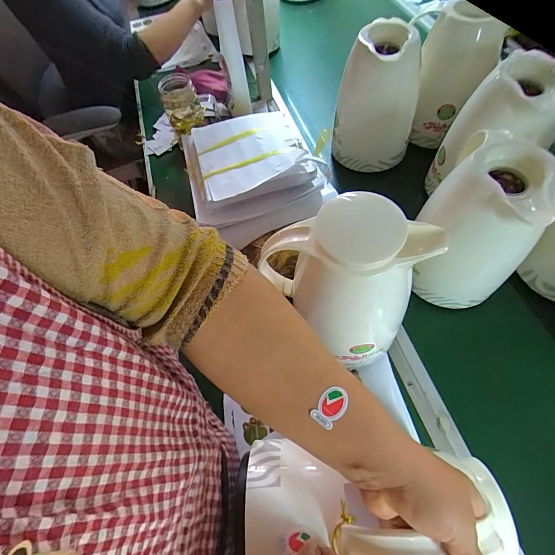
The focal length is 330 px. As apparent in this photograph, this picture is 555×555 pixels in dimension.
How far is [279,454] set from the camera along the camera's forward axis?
13.39 inches

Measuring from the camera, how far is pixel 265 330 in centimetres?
25.1

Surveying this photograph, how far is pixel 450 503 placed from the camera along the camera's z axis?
8.54 inches

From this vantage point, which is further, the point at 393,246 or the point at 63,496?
the point at 393,246

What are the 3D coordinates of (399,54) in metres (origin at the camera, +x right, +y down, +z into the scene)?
(0.203, -0.370, 0.542)

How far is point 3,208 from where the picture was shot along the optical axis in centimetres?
15.7

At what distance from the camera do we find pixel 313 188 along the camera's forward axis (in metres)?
0.539

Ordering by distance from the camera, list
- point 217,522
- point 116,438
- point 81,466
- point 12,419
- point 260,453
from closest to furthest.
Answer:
point 12,419, point 81,466, point 116,438, point 217,522, point 260,453

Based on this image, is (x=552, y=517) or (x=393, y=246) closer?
(x=393, y=246)

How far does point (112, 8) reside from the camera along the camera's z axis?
837 mm

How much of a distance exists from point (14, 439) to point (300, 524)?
0.246m

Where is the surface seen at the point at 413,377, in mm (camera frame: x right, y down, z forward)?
(204, 149, 489)

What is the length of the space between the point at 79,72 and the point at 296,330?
42.46 inches

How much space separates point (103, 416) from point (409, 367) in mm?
434

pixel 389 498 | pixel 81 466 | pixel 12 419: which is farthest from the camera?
pixel 389 498

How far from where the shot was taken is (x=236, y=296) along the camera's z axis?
252mm

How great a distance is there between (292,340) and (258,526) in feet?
0.588

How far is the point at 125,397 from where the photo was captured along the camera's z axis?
0.198m

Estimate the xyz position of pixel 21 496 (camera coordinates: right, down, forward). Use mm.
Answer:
(-111, 95, 142)

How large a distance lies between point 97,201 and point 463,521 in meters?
0.310

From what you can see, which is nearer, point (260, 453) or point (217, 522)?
point (217, 522)

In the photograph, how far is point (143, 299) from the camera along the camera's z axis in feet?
0.755

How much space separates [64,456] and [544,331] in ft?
2.217
